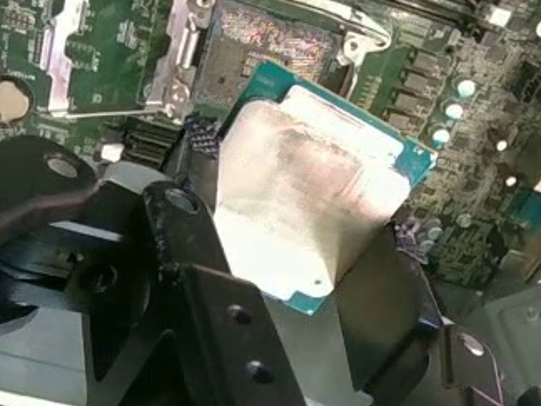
From the camera, how far is point (221, 156)? I need it in inches. No need to be exact. Maybe 6 in.
depth from camera for point (239, 111)
I need it in inches. No need to be exact. That's 6 in.
What's the straight distance from point (221, 156) over to point (496, 336)? I need it in inches. No need to be exact. Roughly 9 in in a straight line.
what depth is point (488, 251) at
I need it in inches. No need to be exact. I'd estimate 15 in.
Point (239, 111) and point (488, 251): distance? I need it in inches. No need to be exact. Approximately 10 in.
How far from the camera would you say point (9, 59) is? I need it in inches. No need to be exact. About 12 in from the camera.
dist point (172, 395) to point (9, 59)? I need it in inches. No need to be exact. It comes to 11 in.
